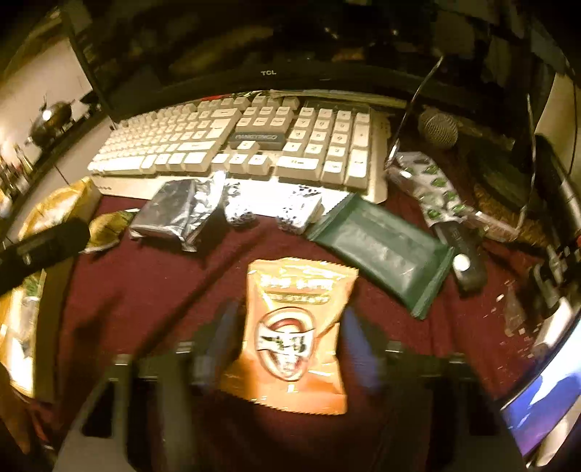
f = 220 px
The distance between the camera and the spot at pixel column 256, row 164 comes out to 6.9 inches.
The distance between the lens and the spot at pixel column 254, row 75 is 8.5 inches.
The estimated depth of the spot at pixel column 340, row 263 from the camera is 5.6 inches.
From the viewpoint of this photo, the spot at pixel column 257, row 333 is 3.9 inches away.
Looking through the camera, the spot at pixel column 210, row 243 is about 6.5 inches away.
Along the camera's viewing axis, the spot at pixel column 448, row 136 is 7.3 inches out.
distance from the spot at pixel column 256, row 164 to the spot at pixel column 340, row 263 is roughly 4.1 inches
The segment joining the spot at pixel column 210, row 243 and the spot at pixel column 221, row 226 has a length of 0.6 inches.
